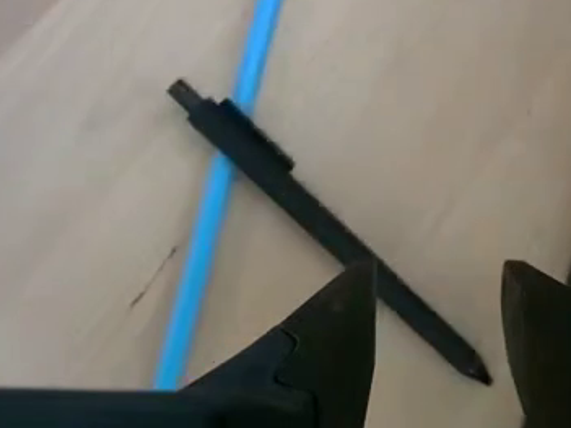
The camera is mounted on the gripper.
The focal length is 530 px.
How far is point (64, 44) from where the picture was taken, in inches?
6.5 in.

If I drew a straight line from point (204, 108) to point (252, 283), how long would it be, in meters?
0.056 m.

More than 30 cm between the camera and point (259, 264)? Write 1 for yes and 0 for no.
0

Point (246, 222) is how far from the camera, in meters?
0.171 m.

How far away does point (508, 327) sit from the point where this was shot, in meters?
0.092 m.

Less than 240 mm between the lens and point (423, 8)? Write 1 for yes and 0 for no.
1

